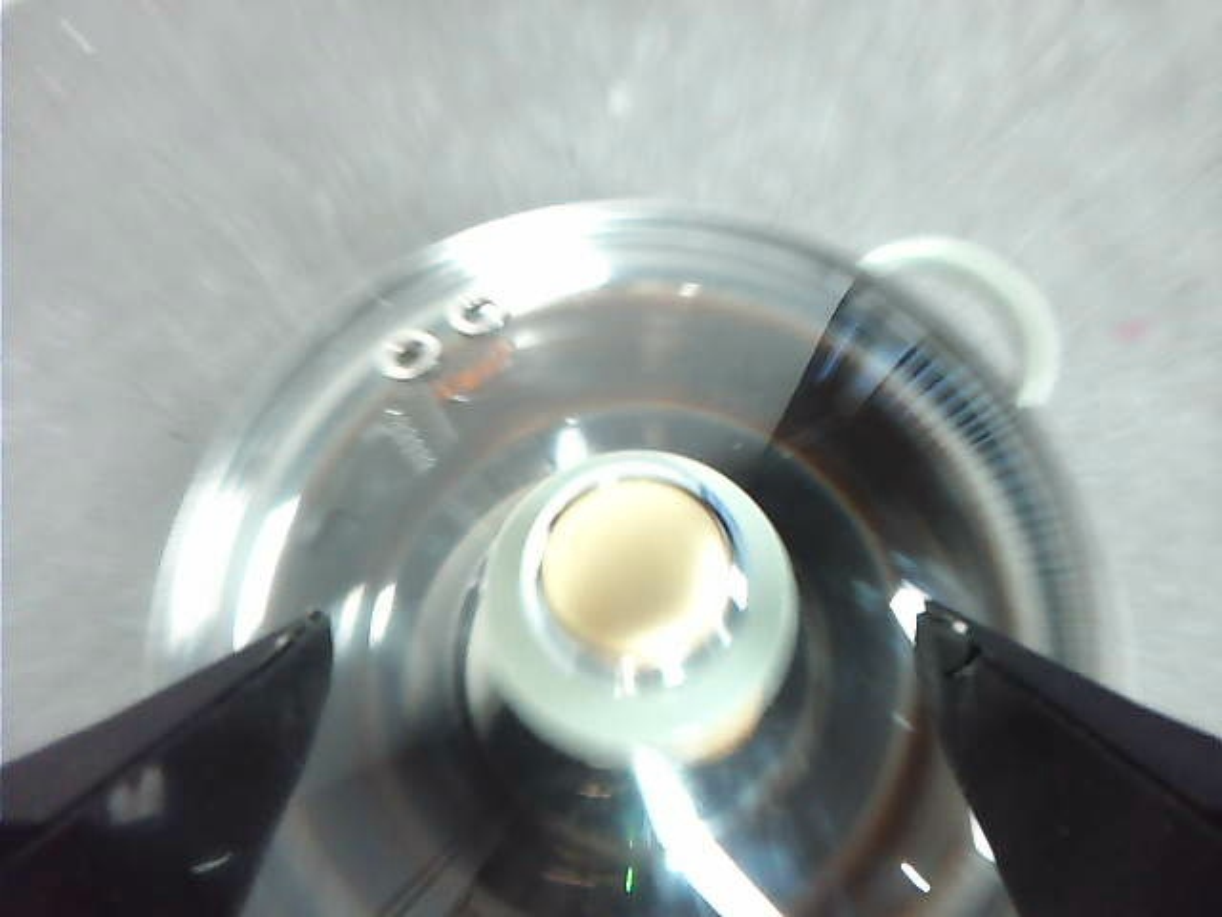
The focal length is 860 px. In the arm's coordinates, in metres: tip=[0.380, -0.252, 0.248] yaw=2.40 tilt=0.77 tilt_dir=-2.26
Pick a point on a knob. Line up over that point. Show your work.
Knob: at (631, 610)
Where the gripper would land: (636, 684)
Offset right in the picture ≈ 0.000 m
Offset up in the picture ≈ 0.013 m
Picture right, in the arm's axes = (cos(yaw), sin(yaw)) = (cos(2.40), sin(2.40)) = (-0.737, 0.675)
Picture up, in the arm's axes = (-sin(yaw), cos(yaw)) = (-0.675, -0.737)
Move = offset right · picture right + offset up · picture up = 0.000 · (-0.737, 0.675) + 0.013 · (-0.675, -0.737) = (-0.009, -0.010) m
Target = tip + move = (0.380, -0.252) + (-0.009, -0.010) = (0.371, -0.262) m
Length of the move = √((-0.009)² + (-0.010)²) = 0.013 m
Lined up before moving (within 0.02 m)? 0.013 < 0.02, so yes
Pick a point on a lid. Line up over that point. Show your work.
Lid: at (342, 476)
Where the gripper would land: (636, 684)
Offset right in the picture ≈ -0.088 m
Offset up in the picture ≈ 0.070 m
Picture right, in the arm's axes = (cos(yaw), sin(yaw)) = (cos(2.40), sin(2.40)) = (-0.737, 0.675)
Picture up, in the arm's axes = (-sin(yaw), cos(yaw)) = (-0.675, -0.737)
Move = offset right · picture right + offset up · picture up = -0.088 · (-0.737, 0.675) + 0.070 · (-0.675, -0.737) = (0.018, -0.111) m
Target = tip + move = (0.380, -0.252) + (0.018, -0.111) = (0.398, -0.363) m
Length of the move = √(0.018² + (-0.111)²) = 0.112 m
Lined up before moving (within 0.02 m)? 0.112 ≥ 0.02, so no
